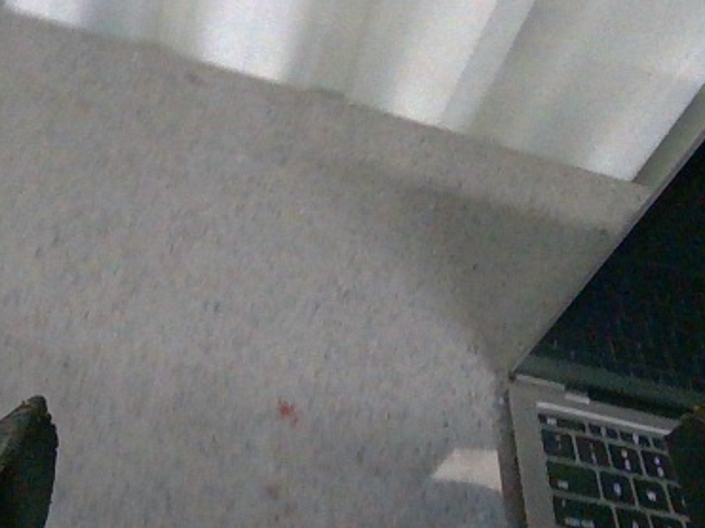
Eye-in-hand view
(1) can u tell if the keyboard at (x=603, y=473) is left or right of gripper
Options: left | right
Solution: right
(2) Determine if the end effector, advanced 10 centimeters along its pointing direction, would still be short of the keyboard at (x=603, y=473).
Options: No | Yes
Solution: Yes
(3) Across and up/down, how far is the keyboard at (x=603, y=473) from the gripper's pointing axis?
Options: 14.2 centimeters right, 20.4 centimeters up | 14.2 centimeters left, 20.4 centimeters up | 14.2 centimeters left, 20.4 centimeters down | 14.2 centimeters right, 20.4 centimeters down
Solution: 14.2 centimeters right, 20.4 centimeters down
